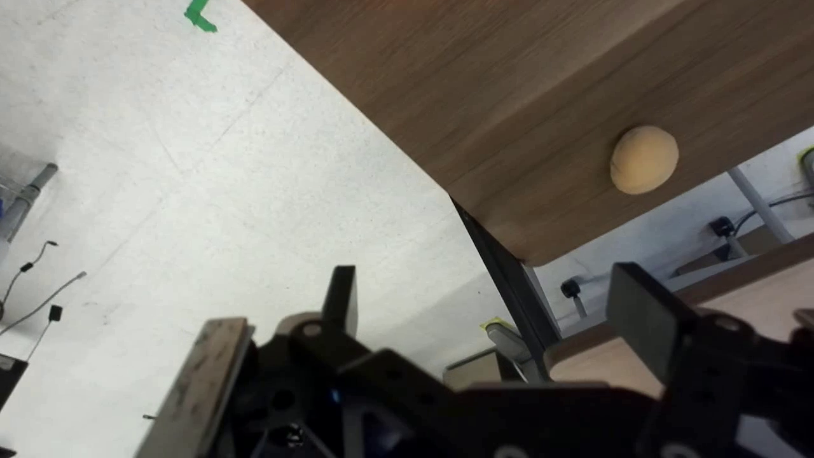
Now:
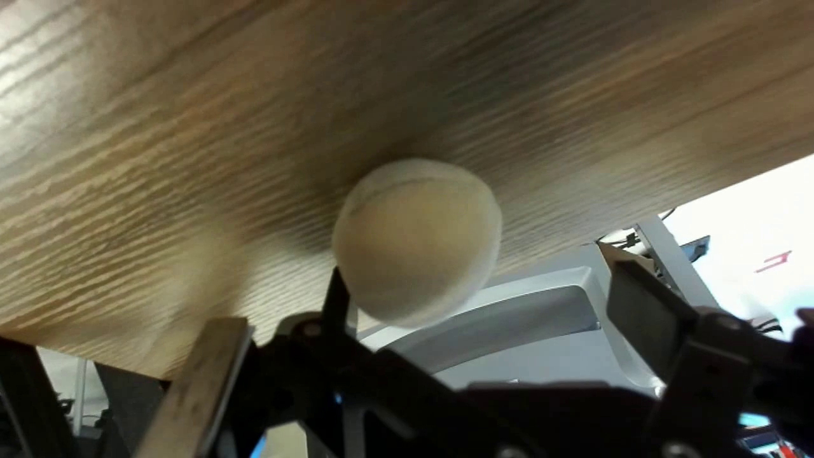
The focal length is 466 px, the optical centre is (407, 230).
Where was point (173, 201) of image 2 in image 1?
[562, 155]
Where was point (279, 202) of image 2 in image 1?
[598, 152]
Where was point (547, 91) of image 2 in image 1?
[704, 94]
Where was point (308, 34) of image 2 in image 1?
[620, 89]
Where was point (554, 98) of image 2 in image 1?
[707, 96]
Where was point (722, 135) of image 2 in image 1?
[797, 100]
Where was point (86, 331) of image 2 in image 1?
[506, 225]
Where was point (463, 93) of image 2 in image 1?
[671, 100]
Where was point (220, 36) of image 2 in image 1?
[595, 94]
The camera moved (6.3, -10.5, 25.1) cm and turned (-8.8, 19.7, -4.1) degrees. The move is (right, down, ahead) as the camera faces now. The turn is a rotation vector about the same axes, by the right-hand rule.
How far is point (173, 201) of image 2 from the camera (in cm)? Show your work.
In image 1: (562, 155)
Lens distortion: small
Without the rotation = (562, 155) rotated by (8.8, -19.7, 4.1) degrees = (406, 90)
Parallax in x = 406 - 173 = 233 px
Pixels from centre = 406 - 407 = -1 px
Depth = (focal length * move right - pixels from centre * move ahead) / parallax = (466 * 6.3 - (-1) * 25.1) / 233 = (2935.8 - (-25.1)) / 233 = 2960.9 / 233 = 12.7 cm
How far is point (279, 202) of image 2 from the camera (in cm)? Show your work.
In image 1: (598, 152)
Lens distortion: small
Without the rotation = (598, 152) rotated by (8.8, -19.7, 4.1) degrees = (439, 92)
Parallax in x = 439 - 279 = 160 px
Pixels from centre = 439 - 407 = 32 px
Depth = (focal length * move right - pixels from centre * move ahead) / parallax = (466 * 6.3 - 32 * 25.1) / 160 = (2935.8 - 803.2) / 160 = 2132.6 / 160 = 13.3 cm
